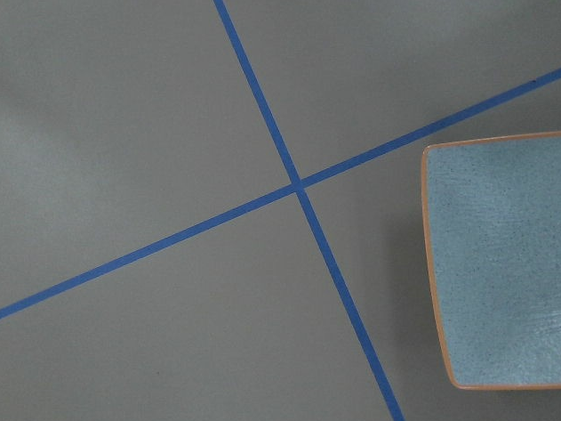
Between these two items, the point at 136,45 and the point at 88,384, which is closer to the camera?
the point at 88,384

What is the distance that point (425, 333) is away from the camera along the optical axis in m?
0.402

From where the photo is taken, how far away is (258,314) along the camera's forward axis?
424mm

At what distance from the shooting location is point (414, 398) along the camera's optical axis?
394 mm

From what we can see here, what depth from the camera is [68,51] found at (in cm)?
49.8

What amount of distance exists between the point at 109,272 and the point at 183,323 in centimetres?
10.0

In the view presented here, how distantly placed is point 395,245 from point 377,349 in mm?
104

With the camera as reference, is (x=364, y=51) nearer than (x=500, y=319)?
No

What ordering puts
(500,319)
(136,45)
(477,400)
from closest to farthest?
(500,319)
(477,400)
(136,45)

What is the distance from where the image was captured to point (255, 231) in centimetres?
43.8

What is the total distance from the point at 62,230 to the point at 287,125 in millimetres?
278

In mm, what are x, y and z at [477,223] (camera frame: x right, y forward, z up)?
(175, 365, -12)

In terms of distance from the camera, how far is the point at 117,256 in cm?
45.1

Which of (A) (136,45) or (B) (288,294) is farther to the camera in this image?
(A) (136,45)

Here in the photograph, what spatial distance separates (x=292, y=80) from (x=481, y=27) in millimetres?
210

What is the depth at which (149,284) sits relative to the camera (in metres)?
0.442

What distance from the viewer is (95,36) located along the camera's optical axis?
498 mm

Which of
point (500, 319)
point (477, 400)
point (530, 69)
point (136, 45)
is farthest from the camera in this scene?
point (136, 45)

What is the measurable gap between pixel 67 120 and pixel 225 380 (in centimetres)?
34.6

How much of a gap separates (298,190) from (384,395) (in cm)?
22.0

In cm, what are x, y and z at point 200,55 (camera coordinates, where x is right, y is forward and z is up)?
(-9.2, 47.8, 17.9)

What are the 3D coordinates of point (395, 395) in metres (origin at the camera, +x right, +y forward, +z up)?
(0.111, 0.396, -0.178)

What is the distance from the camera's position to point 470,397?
38.8cm
